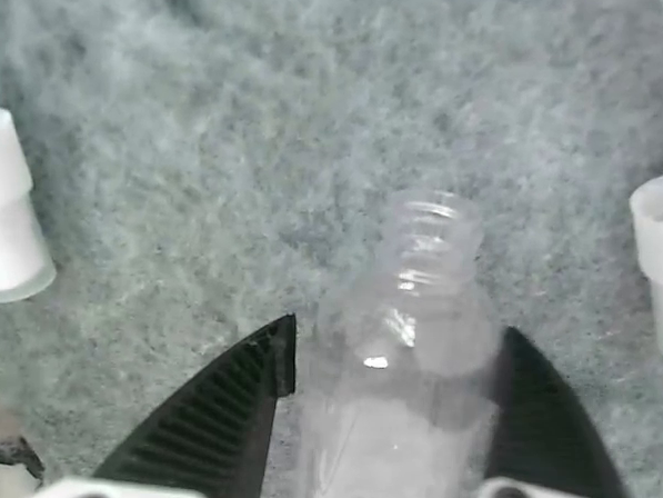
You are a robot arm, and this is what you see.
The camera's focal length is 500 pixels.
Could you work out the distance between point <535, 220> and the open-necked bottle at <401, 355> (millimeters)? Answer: Best guess: 47 millimeters.
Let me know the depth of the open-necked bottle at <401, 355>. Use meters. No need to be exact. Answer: I'd estimate 0.13 meters.
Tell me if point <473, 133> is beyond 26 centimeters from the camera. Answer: No.
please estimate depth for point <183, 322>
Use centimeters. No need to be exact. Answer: Its depth is about 14 centimeters.
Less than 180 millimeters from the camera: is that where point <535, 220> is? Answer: Yes.
